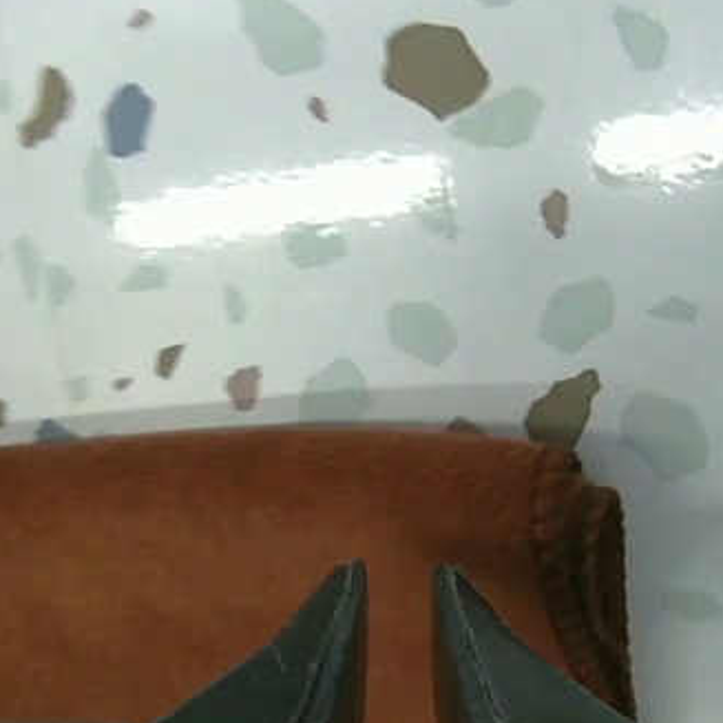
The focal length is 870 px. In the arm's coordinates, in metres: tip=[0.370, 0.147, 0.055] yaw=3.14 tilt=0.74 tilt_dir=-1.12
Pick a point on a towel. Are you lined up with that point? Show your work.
Towel: at (85, 580)
Where the gripper would land if lowered straight down: (440, 550)
Offset right in the image ≈ -0.094 m
Offset up in the image ≈ -0.020 m
Image right, in the arm's axes = (cos(yaw), sin(yaw)) = (cos(3.14), sin(3.14)) = (-1.000, 0.002)
Image up, in the arm's axes = (-sin(yaw), cos(yaw)) = (-0.002, -1.000)
Move = offset right × image right + offset up × image up = -0.094 × (-1.000, 0.002) + (-0.020) × (-0.002, -1.000) = (0.094, 0.020) m
Goal = tip + move = (0.370, 0.147) + (0.094, 0.020) = (0.464, 0.167) m
Distance to move = √(0.094² + 0.020²) = 0.096 m
Lined up (within 0.02 m)? 0.096 ≥ 0.02, so no
